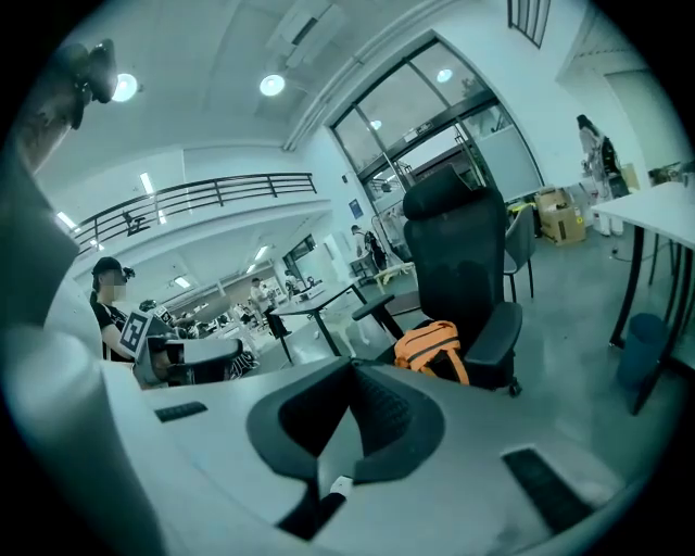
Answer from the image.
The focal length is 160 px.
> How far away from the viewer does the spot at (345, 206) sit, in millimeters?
4119 millimeters
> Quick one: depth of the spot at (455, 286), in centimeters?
65.9 centimeters
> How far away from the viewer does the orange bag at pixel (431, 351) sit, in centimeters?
50.2 centimeters
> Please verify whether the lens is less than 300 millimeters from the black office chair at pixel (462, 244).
no
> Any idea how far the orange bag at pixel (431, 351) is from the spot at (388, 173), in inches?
159.4 inches
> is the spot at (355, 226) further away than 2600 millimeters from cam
yes
